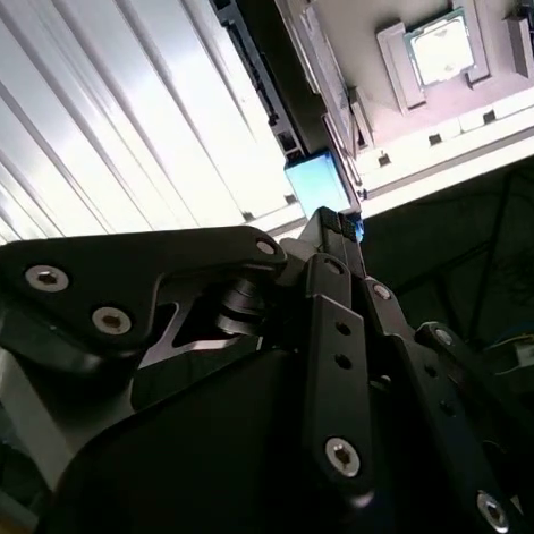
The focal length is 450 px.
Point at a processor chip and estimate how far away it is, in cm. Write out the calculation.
Position in the image: (439, 48)
Opposite edges: (410, 59), (468, 39)
Apparent size = √((468 − 410)² + (59 − 39)²) = 61 px
Physical size ≈ 3.6 cm
Depth = focal length × physical size / apparent size = 450 × 3.6 / 61 = 26.6 cm
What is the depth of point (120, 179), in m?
0.366
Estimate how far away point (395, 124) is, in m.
0.318
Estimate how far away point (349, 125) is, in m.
0.239
